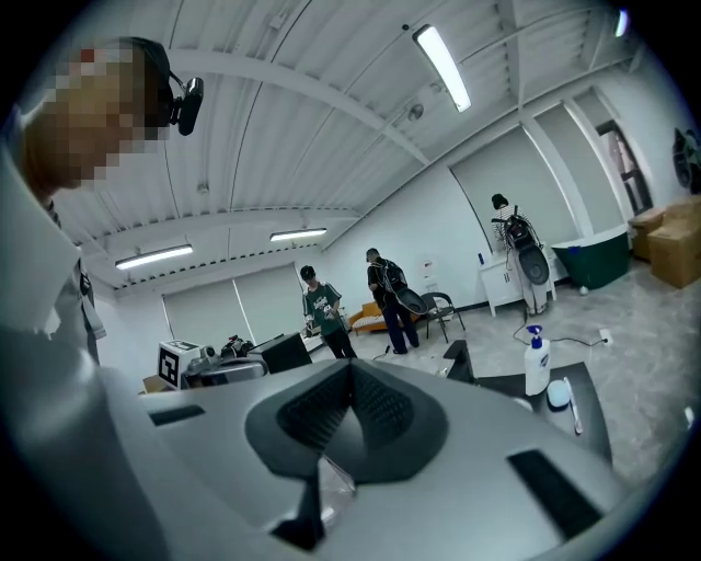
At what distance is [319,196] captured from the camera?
2.555m

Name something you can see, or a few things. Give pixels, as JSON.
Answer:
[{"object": "bottle", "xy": [533, 365]}]

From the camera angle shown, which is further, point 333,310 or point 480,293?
point 480,293

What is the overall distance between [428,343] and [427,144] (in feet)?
9.834

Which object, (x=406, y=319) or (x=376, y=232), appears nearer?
(x=406, y=319)

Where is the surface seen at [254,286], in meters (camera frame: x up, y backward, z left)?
(-0.166, -3.820, 2.424)

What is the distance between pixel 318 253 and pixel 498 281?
14.404 ft

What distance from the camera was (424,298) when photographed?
2.388 meters

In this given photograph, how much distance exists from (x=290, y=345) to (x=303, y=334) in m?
3.352

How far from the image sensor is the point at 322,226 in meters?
3.834

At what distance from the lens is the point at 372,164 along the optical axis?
221.5 cm

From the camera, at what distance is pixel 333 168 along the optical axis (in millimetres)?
2008

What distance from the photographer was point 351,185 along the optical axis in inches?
101.55

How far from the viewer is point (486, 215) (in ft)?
6.898

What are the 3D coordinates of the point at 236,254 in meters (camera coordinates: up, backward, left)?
(0.560, -3.246, 2.566)

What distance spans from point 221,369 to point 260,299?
418.9cm

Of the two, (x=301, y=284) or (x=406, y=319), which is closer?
(x=406, y=319)

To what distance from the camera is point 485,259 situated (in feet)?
7.256
